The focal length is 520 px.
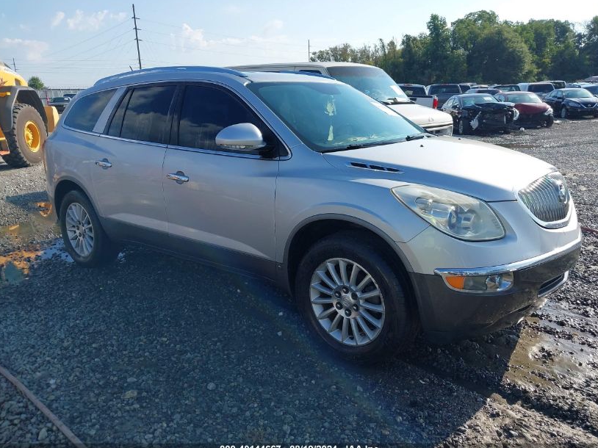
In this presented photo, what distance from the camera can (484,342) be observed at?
367 centimetres

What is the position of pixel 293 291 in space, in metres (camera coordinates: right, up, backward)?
(-0.04, -0.49, -3.75)

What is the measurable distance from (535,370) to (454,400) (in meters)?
0.69

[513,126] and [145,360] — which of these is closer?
[145,360]

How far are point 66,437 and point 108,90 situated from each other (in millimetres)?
3418

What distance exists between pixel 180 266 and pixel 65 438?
8.69 feet

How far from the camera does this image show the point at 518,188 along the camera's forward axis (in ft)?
10.2

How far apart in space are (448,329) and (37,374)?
8.60 ft

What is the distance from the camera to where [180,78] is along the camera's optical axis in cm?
438

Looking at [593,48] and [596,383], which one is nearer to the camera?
[596,383]

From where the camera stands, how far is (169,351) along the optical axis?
3619 mm

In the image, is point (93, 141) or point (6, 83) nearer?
point (93, 141)

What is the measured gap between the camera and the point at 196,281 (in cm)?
487

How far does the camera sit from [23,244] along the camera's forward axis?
6266mm

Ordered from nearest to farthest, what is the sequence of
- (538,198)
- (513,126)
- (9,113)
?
1. (538,198)
2. (9,113)
3. (513,126)

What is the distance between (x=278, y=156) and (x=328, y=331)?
1258 millimetres

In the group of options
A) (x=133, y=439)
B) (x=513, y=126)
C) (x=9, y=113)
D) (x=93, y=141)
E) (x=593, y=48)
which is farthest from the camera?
(x=593, y=48)

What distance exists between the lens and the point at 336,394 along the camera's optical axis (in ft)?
10.2

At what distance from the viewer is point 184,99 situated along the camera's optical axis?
4293 millimetres

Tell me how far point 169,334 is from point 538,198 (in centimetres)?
273

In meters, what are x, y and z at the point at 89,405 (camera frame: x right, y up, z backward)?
(-1.22, -1.06, -3.02)

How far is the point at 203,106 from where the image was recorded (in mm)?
4186

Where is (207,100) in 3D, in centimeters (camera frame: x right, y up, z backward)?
(-74, 99, -417)
